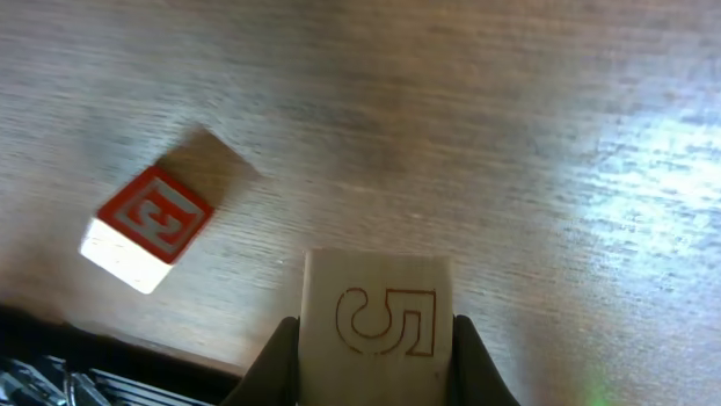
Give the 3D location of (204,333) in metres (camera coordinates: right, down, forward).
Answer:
(-0.094, 0.079, 0.225)

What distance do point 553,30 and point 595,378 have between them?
14.3 centimetres

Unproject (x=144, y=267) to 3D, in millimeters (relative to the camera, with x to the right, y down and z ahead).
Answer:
(-76, 23, 132)

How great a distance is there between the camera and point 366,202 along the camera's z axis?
0.416 feet

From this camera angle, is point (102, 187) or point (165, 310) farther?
point (165, 310)

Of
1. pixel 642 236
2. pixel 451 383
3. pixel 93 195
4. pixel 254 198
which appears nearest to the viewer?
pixel 451 383

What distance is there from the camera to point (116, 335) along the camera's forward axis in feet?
0.874

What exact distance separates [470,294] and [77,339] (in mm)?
306

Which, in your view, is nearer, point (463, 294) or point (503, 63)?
point (503, 63)

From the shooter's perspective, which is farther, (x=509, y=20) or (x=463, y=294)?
(x=463, y=294)

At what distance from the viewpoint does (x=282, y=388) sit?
2.40 inches

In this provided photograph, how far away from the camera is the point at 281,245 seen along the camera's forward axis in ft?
0.502

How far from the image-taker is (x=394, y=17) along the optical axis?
0.291 feet

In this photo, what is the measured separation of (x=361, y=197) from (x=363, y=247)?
2.4 centimetres

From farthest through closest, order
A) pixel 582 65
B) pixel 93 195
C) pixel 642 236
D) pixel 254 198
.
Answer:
1. pixel 93 195
2. pixel 254 198
3. pixel 642 236
4. pixel 582 65

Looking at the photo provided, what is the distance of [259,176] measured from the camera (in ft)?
0.433

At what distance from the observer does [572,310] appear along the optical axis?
0.441ft

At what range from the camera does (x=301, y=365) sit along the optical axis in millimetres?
70

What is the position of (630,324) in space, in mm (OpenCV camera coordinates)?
(94, 42, 131)

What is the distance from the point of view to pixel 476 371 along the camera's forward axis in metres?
0.062

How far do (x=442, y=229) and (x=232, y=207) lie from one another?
0.080m

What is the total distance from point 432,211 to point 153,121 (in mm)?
100

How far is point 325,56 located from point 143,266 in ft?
0.317
